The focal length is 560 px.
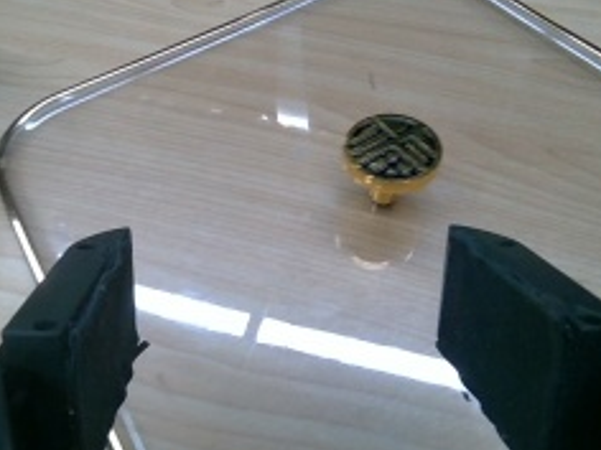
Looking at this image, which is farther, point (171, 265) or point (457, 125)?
point (457, 125)

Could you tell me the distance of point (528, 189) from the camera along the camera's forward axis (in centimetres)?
21.8

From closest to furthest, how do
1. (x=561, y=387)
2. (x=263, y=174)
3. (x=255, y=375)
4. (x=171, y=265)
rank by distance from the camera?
(x=561, y=387), (x=255, y=375), (x=171, y=265), (x=263, y=174)

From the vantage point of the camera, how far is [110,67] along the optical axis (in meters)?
0.256

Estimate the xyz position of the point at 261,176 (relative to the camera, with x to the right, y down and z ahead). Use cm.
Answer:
(-1.6, -1.9, 21.8)

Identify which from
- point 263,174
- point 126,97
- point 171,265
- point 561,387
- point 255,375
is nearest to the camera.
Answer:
point 561,387

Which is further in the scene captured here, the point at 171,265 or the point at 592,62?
the point at 592,62

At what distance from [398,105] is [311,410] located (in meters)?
0.137

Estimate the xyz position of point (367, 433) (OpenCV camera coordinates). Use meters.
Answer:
(0.019, 0.061, 0.164)

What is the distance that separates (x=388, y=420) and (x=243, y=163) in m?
0.111

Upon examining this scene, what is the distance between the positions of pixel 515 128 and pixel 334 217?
8.9 centimetres

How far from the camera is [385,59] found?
262mm

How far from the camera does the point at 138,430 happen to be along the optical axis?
0.161 metres

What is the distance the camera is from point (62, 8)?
28.3 centimetres

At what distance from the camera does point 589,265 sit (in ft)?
0.657

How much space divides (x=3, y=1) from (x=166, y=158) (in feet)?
0.518

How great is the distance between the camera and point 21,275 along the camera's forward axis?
0.620 feet

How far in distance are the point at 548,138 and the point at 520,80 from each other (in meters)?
0.035

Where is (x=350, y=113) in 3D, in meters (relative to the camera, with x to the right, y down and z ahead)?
(0.020, -0.048, 0.240)

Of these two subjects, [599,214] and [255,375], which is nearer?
[255,375]

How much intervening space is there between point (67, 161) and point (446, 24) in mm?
190

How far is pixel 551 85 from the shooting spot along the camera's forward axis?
253 mm

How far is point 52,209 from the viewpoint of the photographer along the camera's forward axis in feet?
0.676
